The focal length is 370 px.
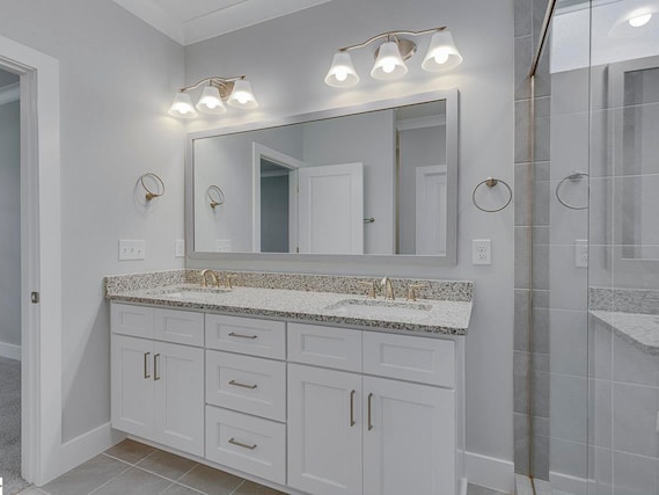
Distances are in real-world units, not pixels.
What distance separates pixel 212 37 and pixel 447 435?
2.60 metres

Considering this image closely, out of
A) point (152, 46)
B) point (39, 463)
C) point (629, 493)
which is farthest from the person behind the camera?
point (152, 46)

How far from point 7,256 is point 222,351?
2969mm

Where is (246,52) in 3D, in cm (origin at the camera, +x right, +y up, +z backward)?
(-53, 124, -231)

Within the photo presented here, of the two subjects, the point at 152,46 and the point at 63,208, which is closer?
the point at 63,208

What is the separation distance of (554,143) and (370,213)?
89 centimetres

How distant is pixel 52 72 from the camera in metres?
1.72

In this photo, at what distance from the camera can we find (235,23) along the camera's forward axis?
232cm

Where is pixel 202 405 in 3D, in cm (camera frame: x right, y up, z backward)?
(-60, -74, -171)

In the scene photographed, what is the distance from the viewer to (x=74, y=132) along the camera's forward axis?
6.00 ft

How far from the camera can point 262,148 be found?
2.28 meters

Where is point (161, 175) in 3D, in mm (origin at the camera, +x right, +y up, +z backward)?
(-1078, 460, -2319)

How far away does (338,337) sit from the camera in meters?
1.45

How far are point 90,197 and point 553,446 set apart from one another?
8.00ft

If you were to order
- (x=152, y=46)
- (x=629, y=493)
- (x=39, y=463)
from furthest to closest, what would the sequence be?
(x=152, y=46), (x=39, y=463), (x=629, y=493)

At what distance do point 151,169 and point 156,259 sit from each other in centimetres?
56

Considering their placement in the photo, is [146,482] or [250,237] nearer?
[146,482]

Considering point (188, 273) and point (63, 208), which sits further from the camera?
point (188, 273)

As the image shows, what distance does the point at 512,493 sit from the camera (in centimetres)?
171

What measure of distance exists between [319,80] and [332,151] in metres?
0.43

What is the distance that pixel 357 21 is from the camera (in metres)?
2.00

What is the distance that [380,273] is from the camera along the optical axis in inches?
77.6

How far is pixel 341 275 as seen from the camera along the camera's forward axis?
2.06m
